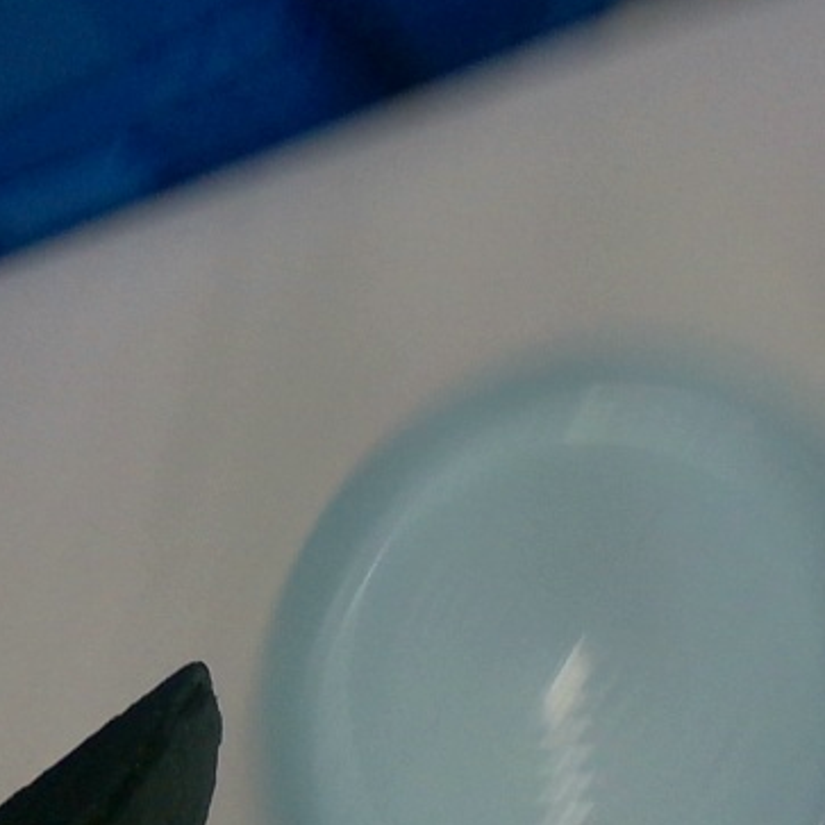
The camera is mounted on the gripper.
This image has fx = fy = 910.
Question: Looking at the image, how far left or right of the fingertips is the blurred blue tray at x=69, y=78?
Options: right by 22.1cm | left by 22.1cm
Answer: left by 22.1cm

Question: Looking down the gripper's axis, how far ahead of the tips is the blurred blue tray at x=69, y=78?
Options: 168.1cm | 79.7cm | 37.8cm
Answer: 37.8cm

